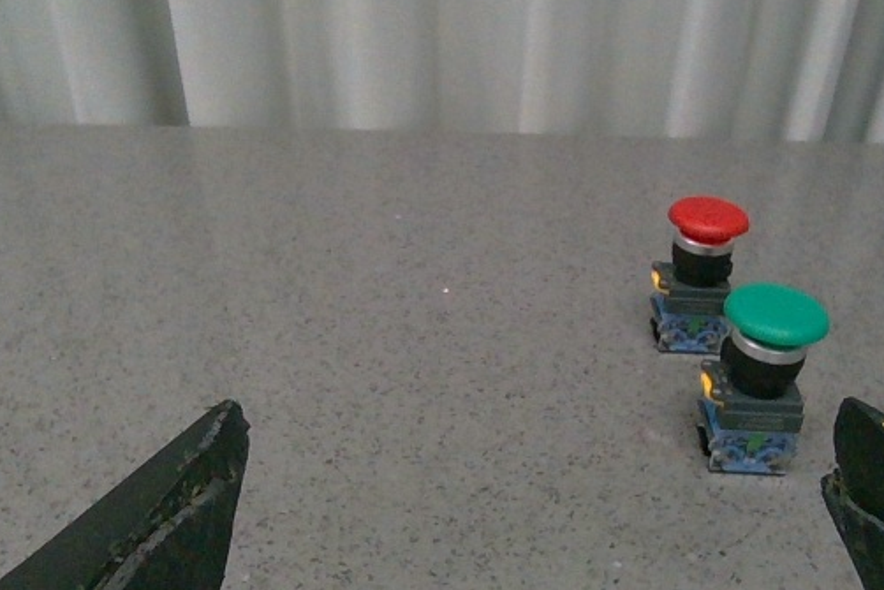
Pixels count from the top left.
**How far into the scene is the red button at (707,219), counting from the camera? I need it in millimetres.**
340 millimetres.

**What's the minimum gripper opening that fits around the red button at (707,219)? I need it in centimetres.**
3.7 centimetres.

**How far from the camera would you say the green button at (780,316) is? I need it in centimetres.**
25.6 centimetres.

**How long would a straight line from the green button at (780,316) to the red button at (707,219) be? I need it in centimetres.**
9.3 centimetres.

